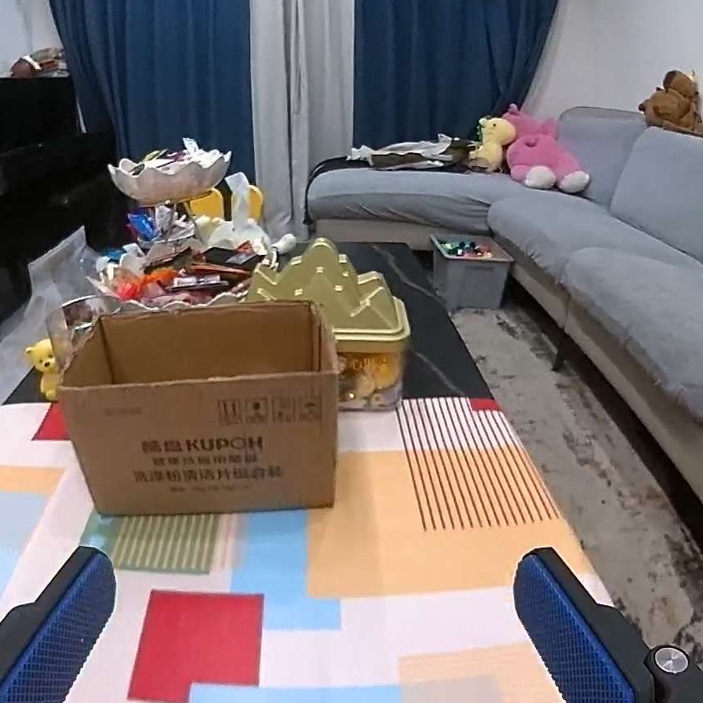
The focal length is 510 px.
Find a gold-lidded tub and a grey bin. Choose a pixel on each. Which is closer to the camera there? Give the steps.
Gold-lidded tub: at (369, 323), depth ≈ 55.9 cm
Grey bin: at (469, 282), depth ≈ 179.5 cm
Comparison: 55.9 < 179.5
Closer to the camera: gold-lidded tub
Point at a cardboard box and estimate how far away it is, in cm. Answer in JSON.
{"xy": [191, 412], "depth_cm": 40.1}
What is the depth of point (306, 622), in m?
0.37
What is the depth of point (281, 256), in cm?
114.1
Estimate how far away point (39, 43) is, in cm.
211.7
